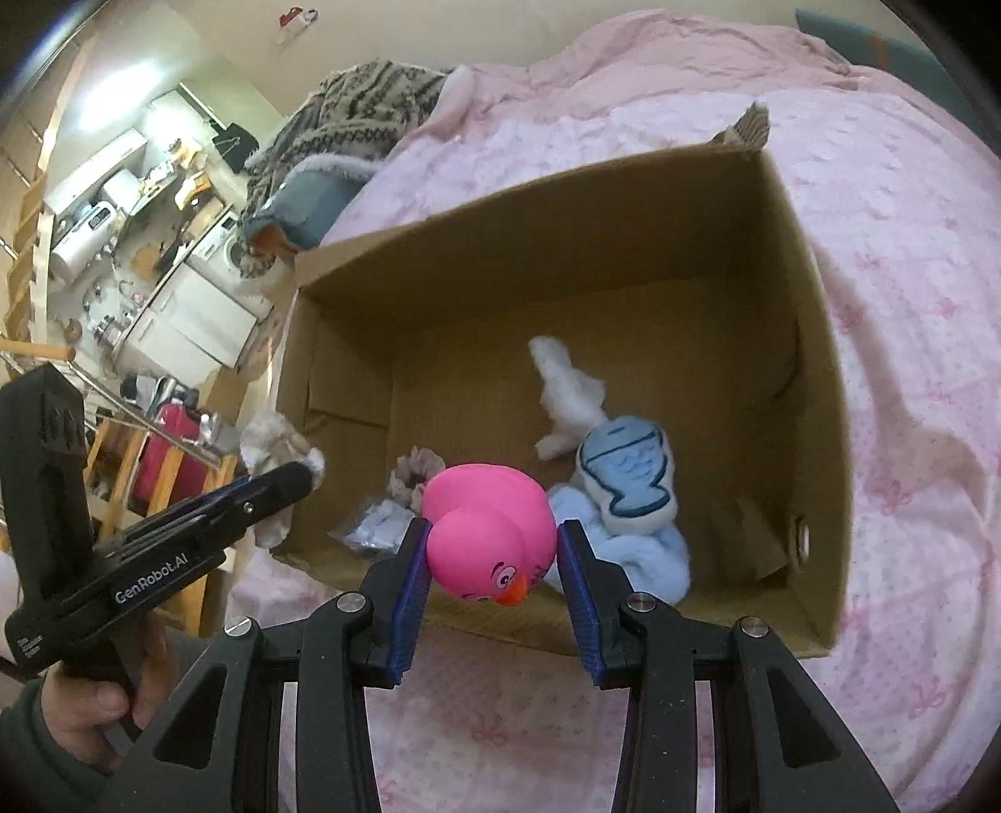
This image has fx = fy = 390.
> What's the camera depth reading for the pale cloth?
[A] 6.4 inches
[B] 22.1 inches
[C] 11.9 inches
A
> Could you tell me whether the pink rubber duck would fit into a gap 2.8 inches wide?
[A] Yes
[B] No
A
> Estimate the true distance between the pale cloth seen at [274, 441] and the light blue plush toy seen at [625, 481].
[A] 13.7 inches
[B] 6.3 inches
[C] 2.9 inches
[D] 1.3 inches
B
> checking depth order, the pink rubber duck or the light blue plush toy nearer the camera?
[A] the pink rubber duck
[B] the light blue plush toy
A
